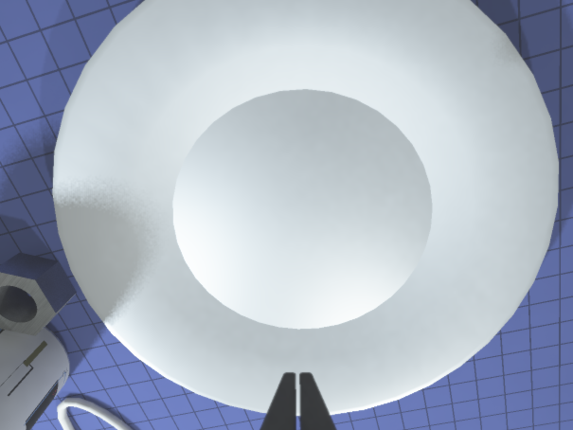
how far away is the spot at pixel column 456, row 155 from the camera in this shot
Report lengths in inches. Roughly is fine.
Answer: 7 inches
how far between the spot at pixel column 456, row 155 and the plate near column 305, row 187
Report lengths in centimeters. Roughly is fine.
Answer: 8 centimeters
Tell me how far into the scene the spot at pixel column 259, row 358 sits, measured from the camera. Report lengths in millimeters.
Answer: 219 millimeters
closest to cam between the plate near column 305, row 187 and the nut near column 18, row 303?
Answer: the plate
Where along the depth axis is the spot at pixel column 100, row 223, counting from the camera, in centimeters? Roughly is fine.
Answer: 18 centimeters
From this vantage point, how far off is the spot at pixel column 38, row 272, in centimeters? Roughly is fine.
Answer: 20 centimeters
